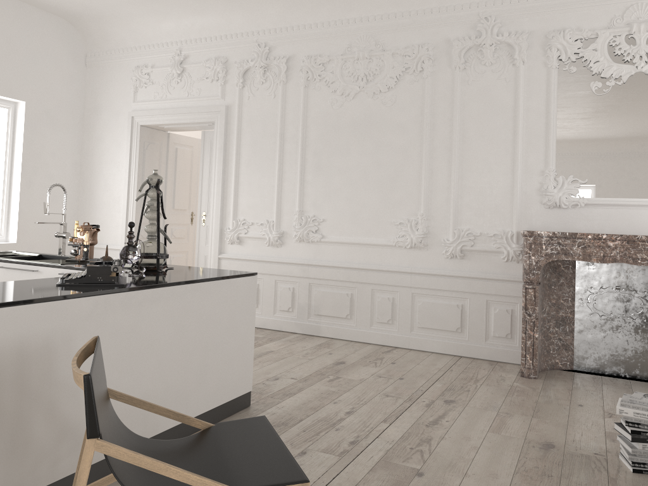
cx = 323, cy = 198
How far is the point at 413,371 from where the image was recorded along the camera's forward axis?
4765 millimetres

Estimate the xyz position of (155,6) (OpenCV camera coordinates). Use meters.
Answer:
(-2.07, -2.36, 6.86)

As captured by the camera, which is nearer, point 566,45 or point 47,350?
point 47,350

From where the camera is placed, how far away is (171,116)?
23.3 ft

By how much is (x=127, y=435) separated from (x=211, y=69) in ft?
17.8

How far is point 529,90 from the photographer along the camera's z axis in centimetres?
527

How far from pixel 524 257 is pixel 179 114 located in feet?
14.7

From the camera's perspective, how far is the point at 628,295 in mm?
4920

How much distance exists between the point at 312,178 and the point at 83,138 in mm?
3643

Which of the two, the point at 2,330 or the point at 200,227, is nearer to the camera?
the point at 2,330

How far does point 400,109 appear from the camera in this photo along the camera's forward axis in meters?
5.81

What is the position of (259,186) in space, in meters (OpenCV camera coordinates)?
(-0.75, -0.13, 6.51)

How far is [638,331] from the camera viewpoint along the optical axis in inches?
192

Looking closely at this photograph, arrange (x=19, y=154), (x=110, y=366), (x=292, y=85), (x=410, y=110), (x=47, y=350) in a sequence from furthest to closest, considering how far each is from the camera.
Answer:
(x=19, y=154)
(x=292, y=85)
(x=410, y=110)
(x=110, y=366)
(x=47, y=350)

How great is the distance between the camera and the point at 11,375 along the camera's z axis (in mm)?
2174

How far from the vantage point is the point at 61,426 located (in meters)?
2.38

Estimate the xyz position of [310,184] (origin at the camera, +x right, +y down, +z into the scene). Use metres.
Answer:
(-0.15, -0.15, 6.22)

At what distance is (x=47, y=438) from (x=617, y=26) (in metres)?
5.24

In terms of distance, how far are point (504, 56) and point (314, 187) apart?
2367 mm

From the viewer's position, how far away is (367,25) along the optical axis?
236 inches

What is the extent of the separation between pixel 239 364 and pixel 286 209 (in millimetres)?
2905

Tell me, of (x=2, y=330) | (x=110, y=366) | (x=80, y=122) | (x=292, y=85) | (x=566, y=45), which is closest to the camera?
(x=2, y=330)

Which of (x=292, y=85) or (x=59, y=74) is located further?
(x=59, y=74)
